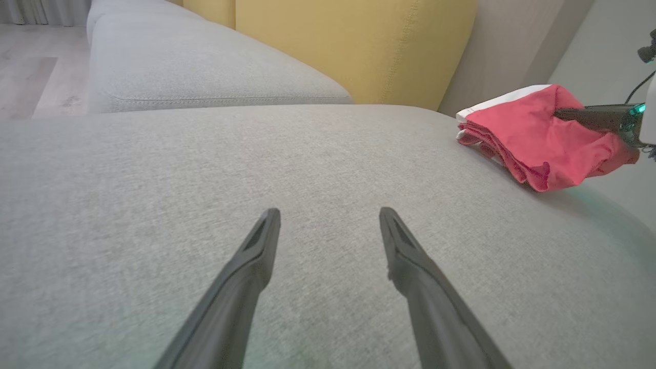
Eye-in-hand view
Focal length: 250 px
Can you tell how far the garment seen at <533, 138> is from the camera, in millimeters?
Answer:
It's roughly 296 millimeters from the lens.
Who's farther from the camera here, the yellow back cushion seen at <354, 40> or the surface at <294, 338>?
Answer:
It's the yellow back cushion seen at <354, 40>.
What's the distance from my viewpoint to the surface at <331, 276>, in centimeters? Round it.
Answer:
I'd say 13 centimeters.
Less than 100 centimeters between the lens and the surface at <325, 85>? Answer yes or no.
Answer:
yes
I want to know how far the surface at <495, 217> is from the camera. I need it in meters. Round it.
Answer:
Approximately 0.22 meters.
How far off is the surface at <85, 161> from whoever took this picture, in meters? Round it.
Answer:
About 0.16 meters.
